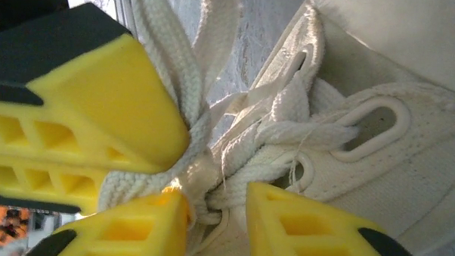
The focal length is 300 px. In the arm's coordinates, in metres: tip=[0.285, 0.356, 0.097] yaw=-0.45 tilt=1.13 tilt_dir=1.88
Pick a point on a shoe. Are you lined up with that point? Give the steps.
Shoe: pixel (345, 121)
Going straight down, the gripper lands at: (217, 197)
Offset right in the picture ≈ 0.034 m
Offset up in the picture ≈ 0.021 m
Picture right, in the arm's axes = (cos(yaw), sin(yaw)) = (cos(-0.45), sin(-0.45)) = (0.900, -0.435)
Picture up, in the arm's axes = (-sin(yaw), cos(yaw)) = (0.435, 0.900)
Move = offset right · picture right + offset up · picture up = 0.034 · (0.900, -0.435) + 0.021 · (0.435, 0.900) = (0.040, 0.004) m
Goal = tip + move = (0.285, 0.356) + (0.040, 0.004) = (0.325, 0.360) m
Distance to move = √(0.040² + 0.004²) = 0.040 m
Lined up (within 0.02 m)? 0.040 ≥ 0.02, so no
